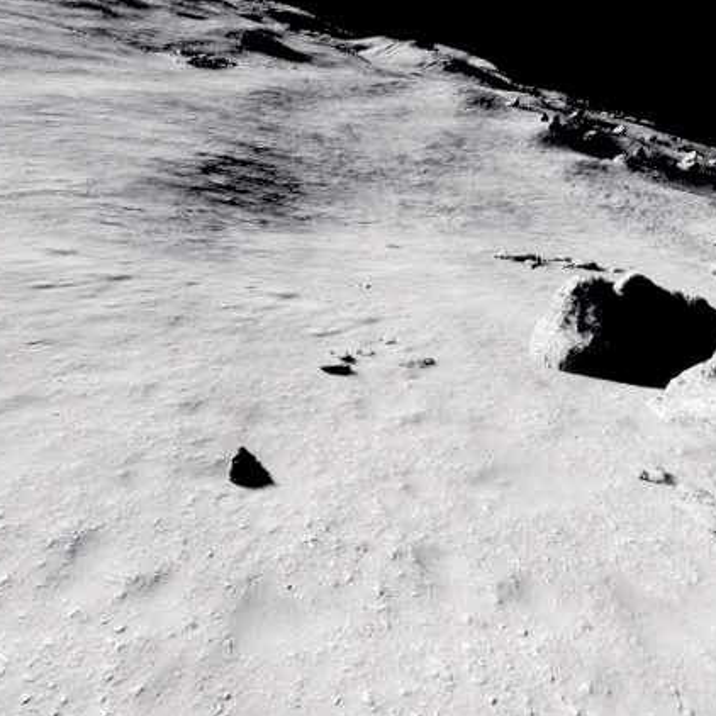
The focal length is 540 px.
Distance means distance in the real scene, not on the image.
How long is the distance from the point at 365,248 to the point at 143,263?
48.7 feet

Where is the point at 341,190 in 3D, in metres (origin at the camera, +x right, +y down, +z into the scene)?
(-1.53, -15.19, 47.52)

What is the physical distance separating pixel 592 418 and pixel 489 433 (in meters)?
2.41

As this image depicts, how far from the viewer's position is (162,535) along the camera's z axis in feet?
22.9

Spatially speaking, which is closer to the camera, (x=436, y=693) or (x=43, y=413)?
(x=436, y=693)

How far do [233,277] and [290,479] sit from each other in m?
12.2

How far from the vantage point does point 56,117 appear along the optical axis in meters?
38.6

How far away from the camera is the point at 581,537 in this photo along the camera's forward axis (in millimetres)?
7970

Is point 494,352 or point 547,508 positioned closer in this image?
point 547,508

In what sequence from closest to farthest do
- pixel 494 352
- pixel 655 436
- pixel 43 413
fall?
pixel 43 413, pixel 655 436, pixel 494 352

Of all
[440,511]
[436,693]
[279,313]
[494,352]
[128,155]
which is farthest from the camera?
[128,155]

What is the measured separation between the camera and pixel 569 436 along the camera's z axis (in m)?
10.7

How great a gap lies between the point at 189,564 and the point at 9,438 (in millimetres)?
3987

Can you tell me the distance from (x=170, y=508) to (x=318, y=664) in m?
2.89

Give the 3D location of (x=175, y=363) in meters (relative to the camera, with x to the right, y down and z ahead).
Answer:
(-3.98, 0.10, 11.55)

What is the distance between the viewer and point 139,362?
37.2ft

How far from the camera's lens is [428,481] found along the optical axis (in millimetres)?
8920

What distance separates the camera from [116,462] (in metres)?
8.19

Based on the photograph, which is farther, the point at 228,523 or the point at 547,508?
the point at 547,508

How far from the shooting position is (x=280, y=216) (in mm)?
33465

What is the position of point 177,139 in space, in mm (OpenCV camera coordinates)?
(-15162, -18290, 42254)

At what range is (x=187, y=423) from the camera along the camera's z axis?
31.3ft

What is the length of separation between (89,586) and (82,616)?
1.30 ft
